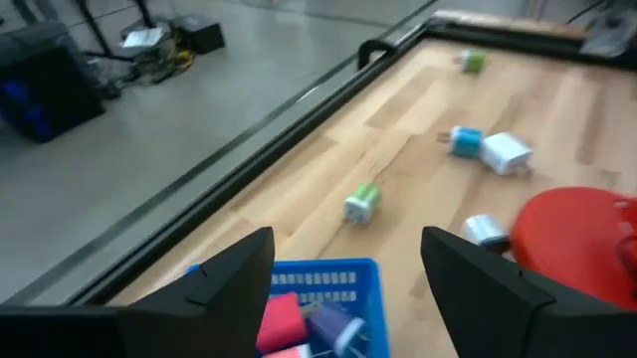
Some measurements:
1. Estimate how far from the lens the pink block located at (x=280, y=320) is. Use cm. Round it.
Approx. 25 cm.
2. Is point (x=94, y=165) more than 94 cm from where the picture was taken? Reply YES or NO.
YES.
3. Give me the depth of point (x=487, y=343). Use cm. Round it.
Approx. 7 cm.
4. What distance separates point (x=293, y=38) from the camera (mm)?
Approx. 3005 mm.
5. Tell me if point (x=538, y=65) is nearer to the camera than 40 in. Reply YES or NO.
YES.
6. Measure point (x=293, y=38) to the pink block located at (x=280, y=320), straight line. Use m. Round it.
Approx. 3.13 m.
